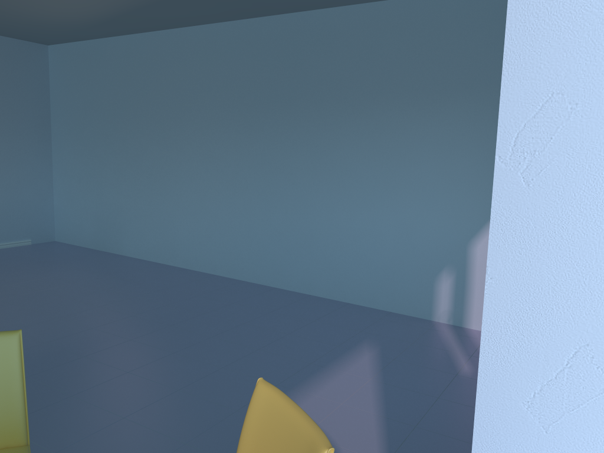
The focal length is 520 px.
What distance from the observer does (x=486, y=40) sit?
12.6ft

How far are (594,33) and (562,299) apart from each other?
0.30 meters

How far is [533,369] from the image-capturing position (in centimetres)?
64

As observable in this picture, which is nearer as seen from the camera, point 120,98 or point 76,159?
point 120,98

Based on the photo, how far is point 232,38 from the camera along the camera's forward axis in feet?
16.6

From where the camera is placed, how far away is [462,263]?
388cm

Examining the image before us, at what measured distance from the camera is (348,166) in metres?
4.38

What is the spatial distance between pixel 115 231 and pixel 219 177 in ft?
5.98

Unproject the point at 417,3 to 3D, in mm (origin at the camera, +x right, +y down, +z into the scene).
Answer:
(912, -1756, 4115)

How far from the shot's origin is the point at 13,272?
5.15 m

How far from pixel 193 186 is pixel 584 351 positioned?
197 inches

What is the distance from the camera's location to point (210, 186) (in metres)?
5.23

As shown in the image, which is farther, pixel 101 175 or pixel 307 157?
pixel 101 175

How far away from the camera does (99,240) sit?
6.38m

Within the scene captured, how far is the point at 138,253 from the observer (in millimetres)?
5979

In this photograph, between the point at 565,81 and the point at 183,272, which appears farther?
the point at 183,272

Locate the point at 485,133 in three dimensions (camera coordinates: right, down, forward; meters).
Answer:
(1.34, -0.68, 3.82)

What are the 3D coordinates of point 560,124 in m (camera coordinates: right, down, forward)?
(0.29, -0.12, 0.59)

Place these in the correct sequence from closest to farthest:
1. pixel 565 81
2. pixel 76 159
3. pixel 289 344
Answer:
pixel 565 81
pixel 289 344
pixel 76 159

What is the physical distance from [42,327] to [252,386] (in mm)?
1749

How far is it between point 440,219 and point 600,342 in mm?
3456

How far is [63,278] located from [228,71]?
253cm

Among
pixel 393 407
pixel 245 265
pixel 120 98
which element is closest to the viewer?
pixel 393 407
